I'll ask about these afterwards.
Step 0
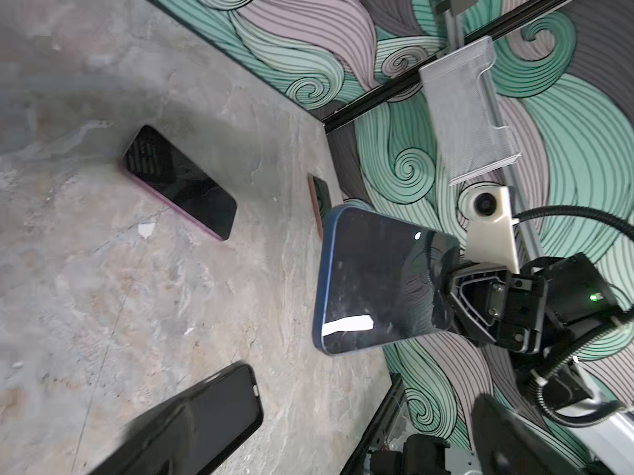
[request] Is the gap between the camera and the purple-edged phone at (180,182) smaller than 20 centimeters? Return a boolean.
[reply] False
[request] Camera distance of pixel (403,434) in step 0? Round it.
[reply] 70 centimeters.
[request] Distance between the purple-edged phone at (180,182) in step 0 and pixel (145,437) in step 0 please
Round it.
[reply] 33 centimeters.
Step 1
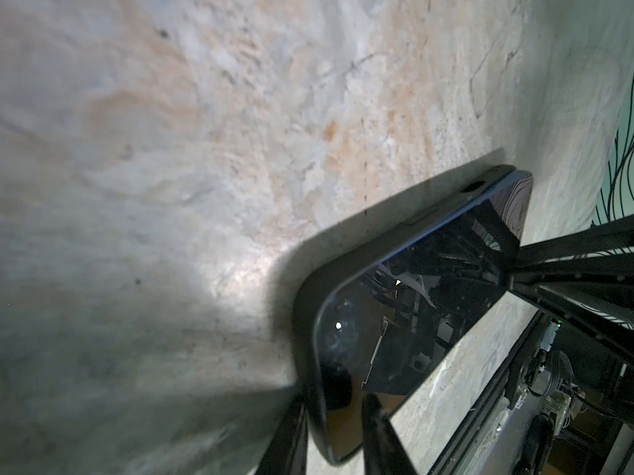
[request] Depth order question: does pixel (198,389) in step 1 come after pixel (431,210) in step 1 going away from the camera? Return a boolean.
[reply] False
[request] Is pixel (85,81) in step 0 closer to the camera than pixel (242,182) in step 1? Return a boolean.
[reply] False
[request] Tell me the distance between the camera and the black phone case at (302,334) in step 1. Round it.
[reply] 8 centimeters.
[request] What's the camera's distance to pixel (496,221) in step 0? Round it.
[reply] 27 centimeters.
